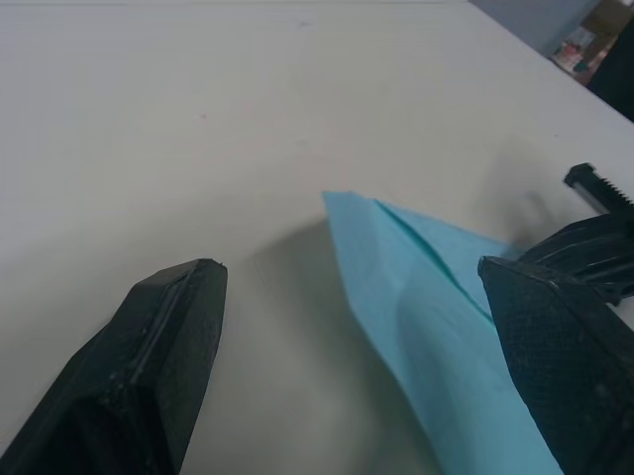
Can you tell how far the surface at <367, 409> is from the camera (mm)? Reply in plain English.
101 millimeters.
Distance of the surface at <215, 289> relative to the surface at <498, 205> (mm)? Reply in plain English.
169 millimeters or so.
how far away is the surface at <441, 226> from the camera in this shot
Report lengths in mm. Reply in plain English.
Depth: 152 millimeters.
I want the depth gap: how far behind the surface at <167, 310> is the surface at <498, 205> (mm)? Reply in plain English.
The surface at <498, 205> is 139 millimeters farther back.
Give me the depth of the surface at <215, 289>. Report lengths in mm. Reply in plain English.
Roughly 89 millimeters from the viewpoint.
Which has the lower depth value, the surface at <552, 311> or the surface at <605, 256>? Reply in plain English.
Closer: the surface at <552, 311>
